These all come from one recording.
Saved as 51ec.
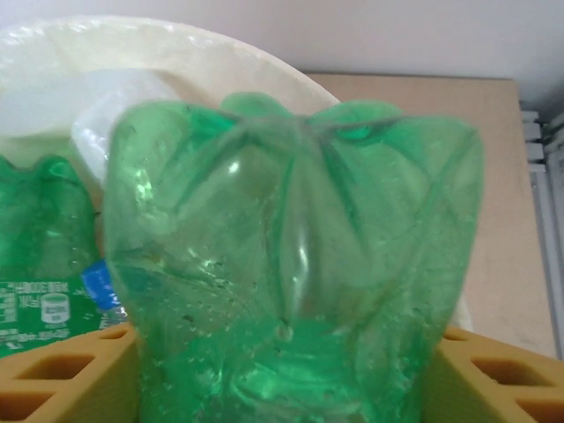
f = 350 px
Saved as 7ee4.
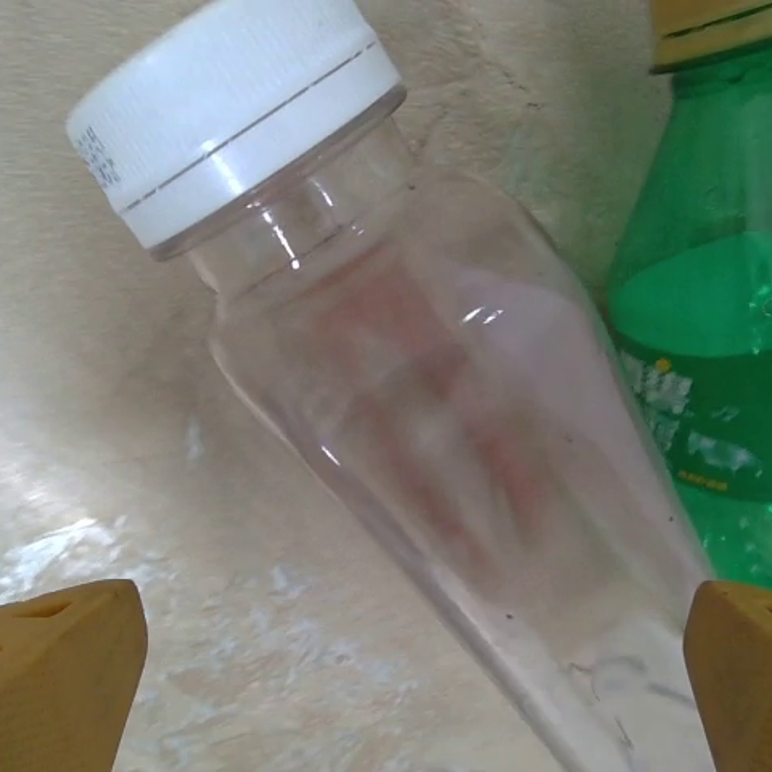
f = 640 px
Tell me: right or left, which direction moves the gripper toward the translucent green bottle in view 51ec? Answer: left
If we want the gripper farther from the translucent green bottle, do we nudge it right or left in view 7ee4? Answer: left
